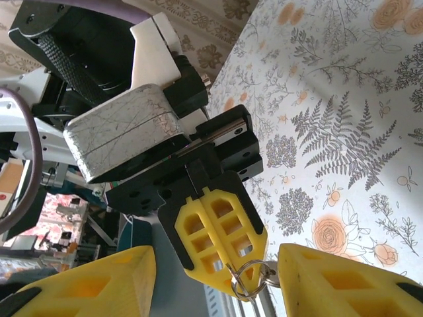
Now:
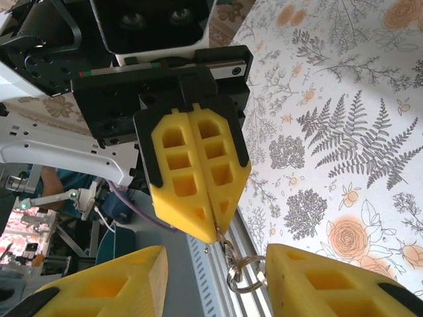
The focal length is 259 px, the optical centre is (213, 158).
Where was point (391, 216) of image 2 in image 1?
[367, 216]
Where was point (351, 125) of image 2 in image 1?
[338, 126]
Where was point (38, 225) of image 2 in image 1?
[71, 215]
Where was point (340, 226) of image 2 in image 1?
[323, 224]
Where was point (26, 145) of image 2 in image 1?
[45, 148]
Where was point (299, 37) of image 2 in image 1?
[297, 36]
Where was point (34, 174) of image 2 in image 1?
[61, 170]
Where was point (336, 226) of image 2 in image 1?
[319, 224]
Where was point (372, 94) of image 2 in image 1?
[358, 95]
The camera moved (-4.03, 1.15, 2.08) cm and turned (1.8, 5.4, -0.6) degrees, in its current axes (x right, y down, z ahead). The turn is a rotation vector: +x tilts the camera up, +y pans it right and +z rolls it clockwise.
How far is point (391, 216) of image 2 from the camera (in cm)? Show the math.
In image 1: (367, 216)
Lens distortion: small
Without the rotation = (367, 216) rotated by (-1.8, -5.4, 0.6) degrees = (336, 223)
Disparity in x = 336 - 391 = -55 px
Pixels from centre = 336 - 213 = 123 px
Depth = (focal length * move right - pixels from centre * move ahead) / disparity = (259 * (-4.03) - 123 * 2.08) / (-55) = (-1043.77 - 255.84) / (-55) = -1299.61 / (-55) = 23.6 cm
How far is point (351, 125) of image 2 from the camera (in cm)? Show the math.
In image 1: (338, 126)
Lens distortion: small
Without the rotation = (338, 126) rotated by (-1.8, -5.4, 0.6) degrees = (309, 136)
Disparity in x = 309 - 351 = -42 px
Pixels from centre = 309 - 213 = 96 px
Depth = (focal length * move right - pixels from centre * move ahead) / disparity = (259 * (-4.03) - 96 * 2.08) / (-42) = (-1043.77 - 199.68) / (-42) = -1243.45 / (-42) = 29.6 cm
